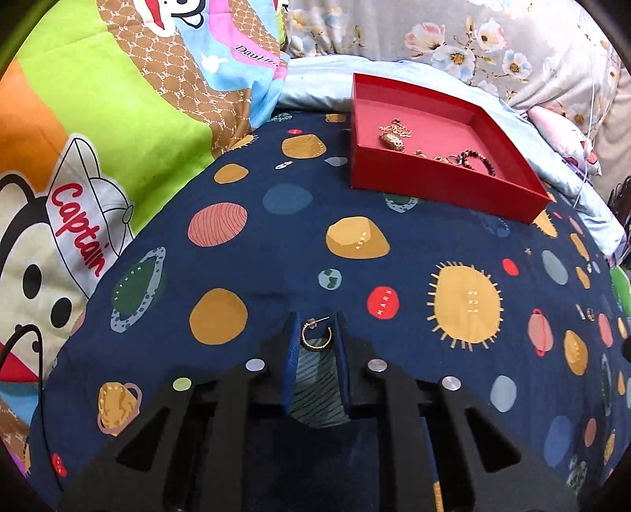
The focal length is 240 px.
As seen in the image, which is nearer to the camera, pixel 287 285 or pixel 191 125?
pixel 287 285

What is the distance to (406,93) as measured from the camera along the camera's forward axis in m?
0.32

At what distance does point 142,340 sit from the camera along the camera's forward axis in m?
0.11

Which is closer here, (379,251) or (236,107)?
(379,251)

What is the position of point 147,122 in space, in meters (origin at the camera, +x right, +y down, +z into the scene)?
(-0.154, -0.122, 0.157)

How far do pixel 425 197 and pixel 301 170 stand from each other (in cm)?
12.5

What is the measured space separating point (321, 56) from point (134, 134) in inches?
36.21

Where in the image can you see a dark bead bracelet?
(476, 154)

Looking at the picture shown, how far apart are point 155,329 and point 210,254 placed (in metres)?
0.06

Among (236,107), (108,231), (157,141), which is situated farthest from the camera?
(236,107)

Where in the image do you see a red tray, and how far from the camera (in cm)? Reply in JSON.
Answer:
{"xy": [441, 184], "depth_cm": 19.4}

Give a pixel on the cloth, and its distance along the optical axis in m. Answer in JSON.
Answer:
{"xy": [284, 166], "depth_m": 0.239}

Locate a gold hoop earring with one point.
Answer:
[303,335]

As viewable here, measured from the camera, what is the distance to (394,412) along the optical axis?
0.169ft

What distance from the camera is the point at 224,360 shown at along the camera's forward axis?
11.2cm

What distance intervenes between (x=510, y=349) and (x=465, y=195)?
5.81 inches

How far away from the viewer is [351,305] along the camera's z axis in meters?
0.14

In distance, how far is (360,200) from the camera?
203 mm

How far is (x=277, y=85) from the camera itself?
0.35 meters

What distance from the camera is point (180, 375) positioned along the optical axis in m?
0.10

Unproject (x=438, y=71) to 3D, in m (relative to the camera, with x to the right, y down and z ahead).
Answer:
(0.565, -0.850, 0.764)

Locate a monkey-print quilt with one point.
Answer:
(98,138)
